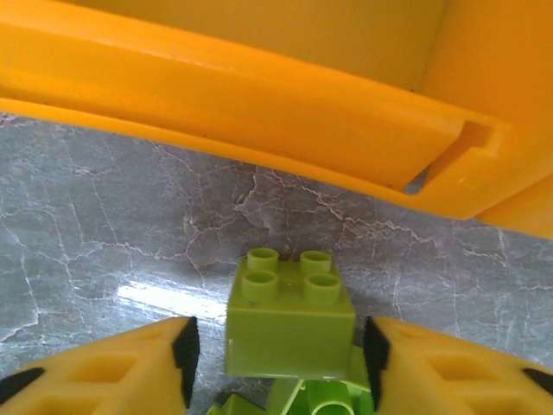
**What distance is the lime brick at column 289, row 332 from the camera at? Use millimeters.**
84 mm.

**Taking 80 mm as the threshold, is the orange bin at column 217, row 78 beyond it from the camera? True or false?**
False.

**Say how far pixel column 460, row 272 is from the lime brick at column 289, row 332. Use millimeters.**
65 mm.

